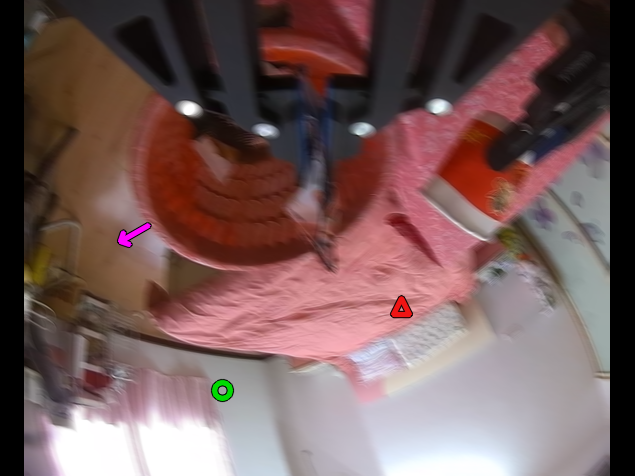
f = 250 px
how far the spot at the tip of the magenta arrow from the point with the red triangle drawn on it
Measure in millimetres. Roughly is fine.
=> Close to 1740 mm.
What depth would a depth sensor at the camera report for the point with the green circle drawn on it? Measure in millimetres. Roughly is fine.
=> 2136 mm, roughly.
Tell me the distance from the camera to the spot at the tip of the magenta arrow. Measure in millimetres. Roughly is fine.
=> It's roughly 1012 mm from the lens.
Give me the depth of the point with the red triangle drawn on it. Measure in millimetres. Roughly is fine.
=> It's about 1530 mm away.
